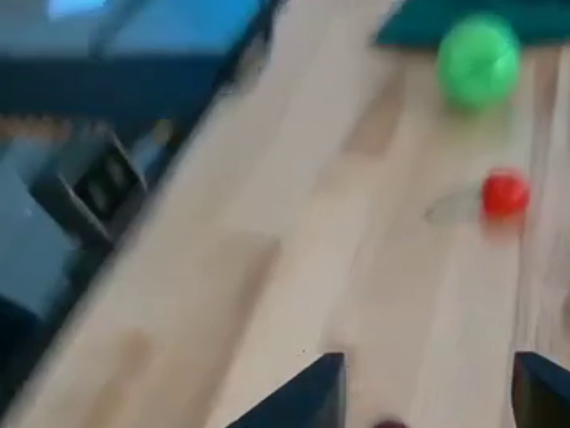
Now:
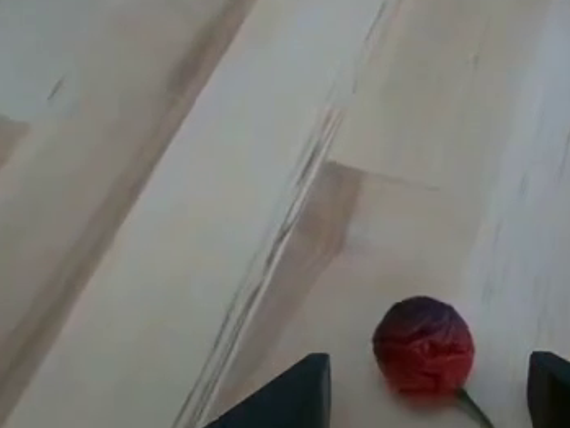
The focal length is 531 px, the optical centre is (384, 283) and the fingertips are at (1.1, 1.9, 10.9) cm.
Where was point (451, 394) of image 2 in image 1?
out of view
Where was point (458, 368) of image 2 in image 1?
out of view
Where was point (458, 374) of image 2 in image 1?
out of view
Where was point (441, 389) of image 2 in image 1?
out of view
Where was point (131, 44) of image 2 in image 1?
[211, 280]
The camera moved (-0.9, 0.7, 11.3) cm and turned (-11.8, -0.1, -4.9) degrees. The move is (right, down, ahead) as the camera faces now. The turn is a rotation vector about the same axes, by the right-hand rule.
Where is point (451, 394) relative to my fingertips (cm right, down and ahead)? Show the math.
Match in image 1: out of view, so can't triangulate
Depth ≈ 11.0 cm
Right of the camera = (x - centre x) * depth / focal length = (451 - 384) * 11.0 / 531 = 1.4 cm
Down from the camera = (y - centre y) * depth / focal length = (394 - 283) * 11.0 / 531 = 2.3 cm
Offset = (right, down, depth) - fingertips = (1.4, 2.3, 11.0) - (1.1, 1.9, 10.9) = (0.3, 0.4, 0.1) cm
Would the fingertips close on that exact spot? yes
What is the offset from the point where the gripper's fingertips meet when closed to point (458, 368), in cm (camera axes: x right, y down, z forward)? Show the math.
Match in image 1: out of view, so can't triangulate
Depth ≈ 10.6 cm
Right of the camera = (x - centre x) * depth / focal length = (458 - 384) * 10.6 / 531 = 1.5 cm
Down from the camera = (y - centre y) * depth / focal length = (368 - 283) * 10.6 / 531 = 1.7 cm
Offset = (right, down, depth) - fingertips = (1.5, 1.7, 10.6) - (1.1, 1.9, 10.9) = (0.4, -0.2, -0.3) cm
Would the fingertips close on that exact spot? yes
